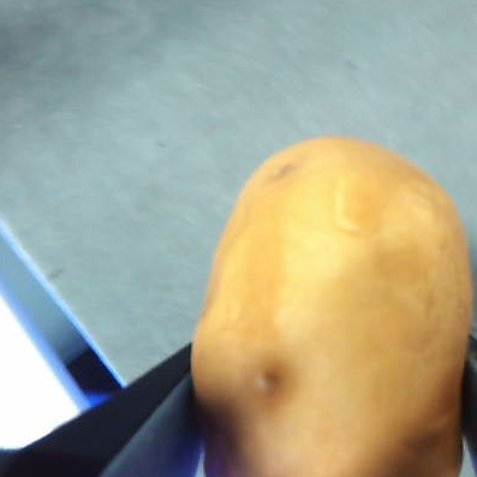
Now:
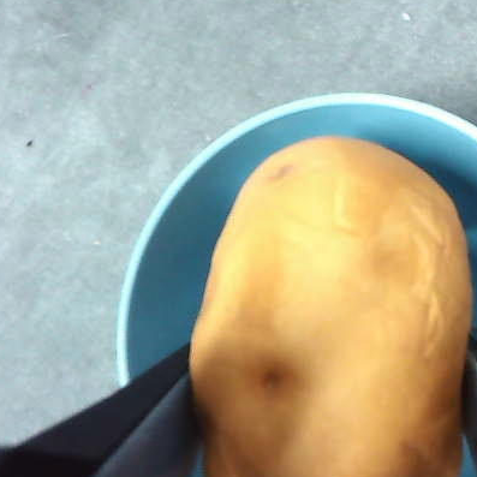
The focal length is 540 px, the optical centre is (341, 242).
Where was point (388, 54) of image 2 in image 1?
hidden
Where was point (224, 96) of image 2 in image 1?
hidden
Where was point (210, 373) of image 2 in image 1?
moved
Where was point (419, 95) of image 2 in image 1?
hidden
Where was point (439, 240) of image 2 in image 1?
moved
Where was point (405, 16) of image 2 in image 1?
hidden
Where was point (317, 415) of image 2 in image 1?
moved
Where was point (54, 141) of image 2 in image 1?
[172, 146]
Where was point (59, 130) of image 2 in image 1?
[177, 141]
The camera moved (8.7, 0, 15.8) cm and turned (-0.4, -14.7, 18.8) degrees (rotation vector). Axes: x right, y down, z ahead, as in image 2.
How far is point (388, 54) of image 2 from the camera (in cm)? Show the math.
In image 1: hidden, so can't triangulate
Depth by eye ≈ 20.1 cm
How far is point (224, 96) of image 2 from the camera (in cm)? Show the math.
In image 1: hidden, so can't triangulate
Depth by eye ≈ 21.5 cm
